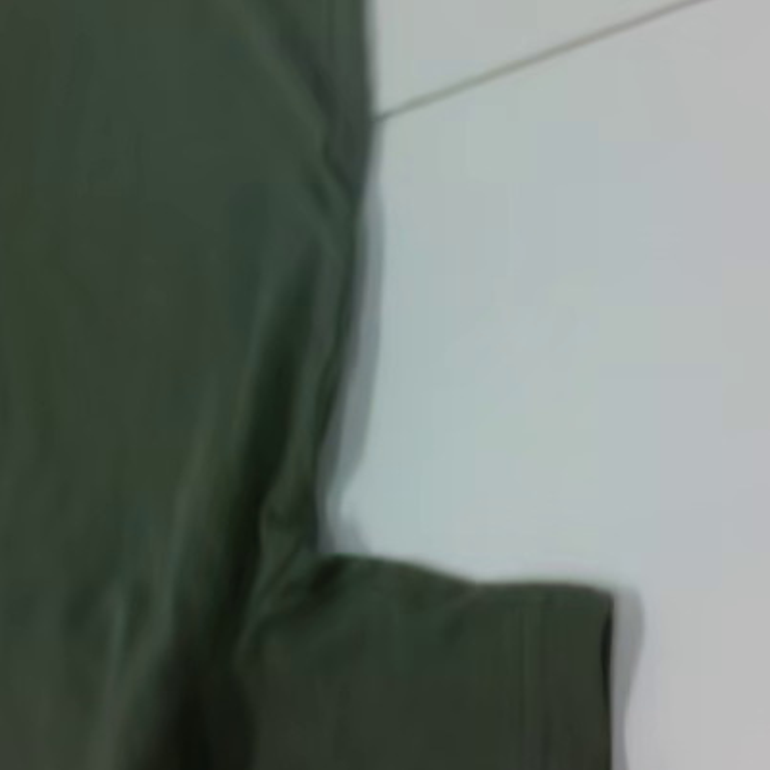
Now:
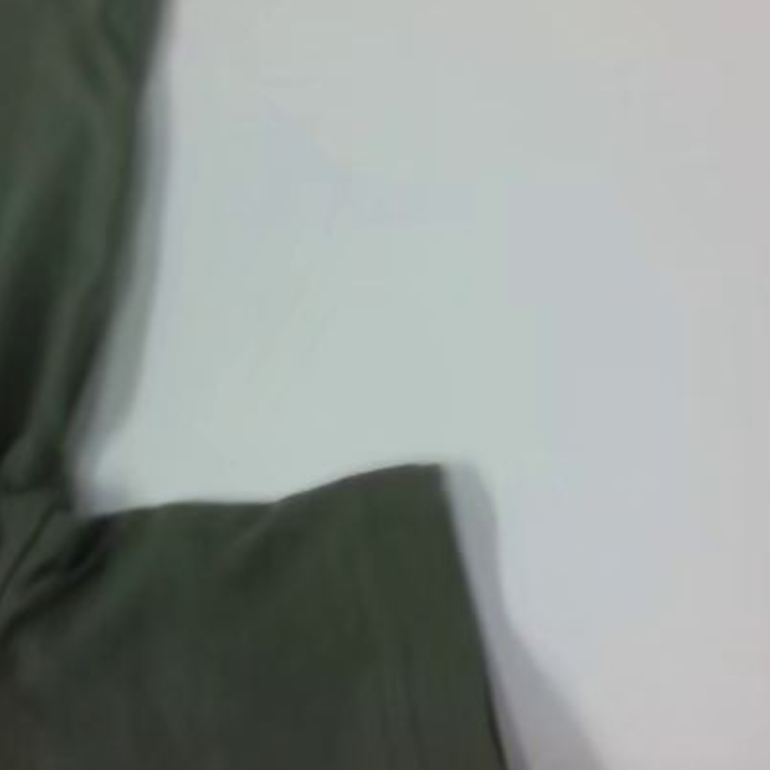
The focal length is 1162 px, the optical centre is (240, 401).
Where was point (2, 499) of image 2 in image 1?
[265, 525]
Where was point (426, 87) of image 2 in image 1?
[584, 193]
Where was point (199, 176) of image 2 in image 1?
[405, 271]
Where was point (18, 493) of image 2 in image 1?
[276, 524]
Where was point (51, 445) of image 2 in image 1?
[299, 482]
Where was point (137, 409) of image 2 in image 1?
[363, 453]
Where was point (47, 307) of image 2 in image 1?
[292, 378]
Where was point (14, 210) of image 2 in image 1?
[265, 304]
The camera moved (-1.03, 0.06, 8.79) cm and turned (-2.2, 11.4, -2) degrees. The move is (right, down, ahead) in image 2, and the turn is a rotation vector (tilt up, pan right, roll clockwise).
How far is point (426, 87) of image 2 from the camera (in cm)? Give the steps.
Match in image 1: (584, 193)
Lens distortion: small
With the camera's turn undone = (584, 193) rotated by (2.2, -11.4, 2) degrees = (353, 163)
Shift in y = 163 - 87 = 76 px
Pixels from centre = 163 - 401 = -238 px
Depth = (focal length × move down - pixels from centre × move ahead) / shift = (1162 × 0.06 - (-238) × 8.79) / 76 = (69.72 - (-2092.02)) / 76 = 2161.74 / 76 = 28.4 cm
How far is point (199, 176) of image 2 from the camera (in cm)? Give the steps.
Match in image 1: (405, 271)
Lens distortion: small
With the camera's turn undone = (405, 271) rotated by (2.2, -11.4, 2) degrees = (178, 229)
Shift in y = 229 - 176 = 53 px
Pixels from centre = 229 - 401 = -172 px
Depth = (focal length × move down - pixels from centre × move ahead) / shift = (1162 × 0.06 - (-172) × 8.79) / 53 = (69.72 - (-1511.88)) / 53 = 1581.6 / 53 = 29.8 cm
